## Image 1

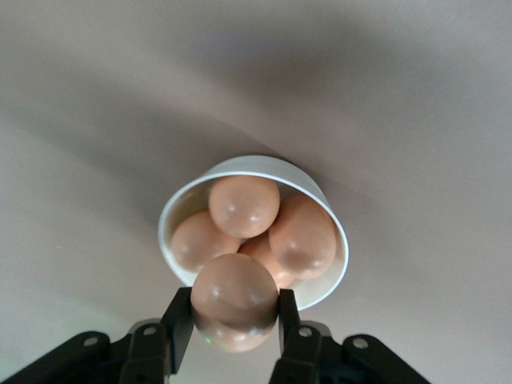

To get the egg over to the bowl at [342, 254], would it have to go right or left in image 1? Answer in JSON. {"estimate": "right"}
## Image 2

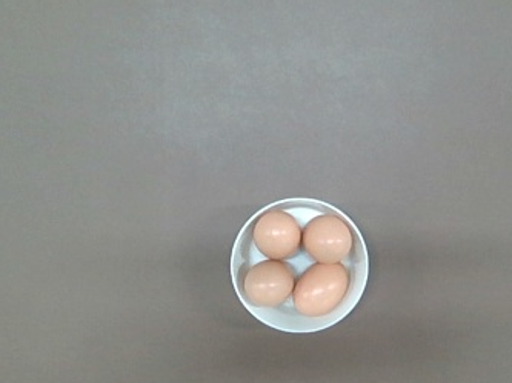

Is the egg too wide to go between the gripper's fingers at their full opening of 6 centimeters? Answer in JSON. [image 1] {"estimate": false}
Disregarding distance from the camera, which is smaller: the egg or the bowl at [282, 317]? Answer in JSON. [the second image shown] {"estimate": "egg"}
